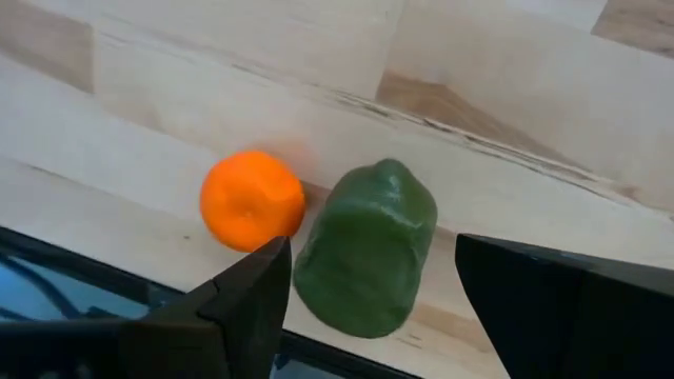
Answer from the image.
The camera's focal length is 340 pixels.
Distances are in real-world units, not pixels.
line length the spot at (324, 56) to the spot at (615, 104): 108 millimeters.
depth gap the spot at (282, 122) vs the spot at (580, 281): 85 millimeters.
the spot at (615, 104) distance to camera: 121 millimeters.
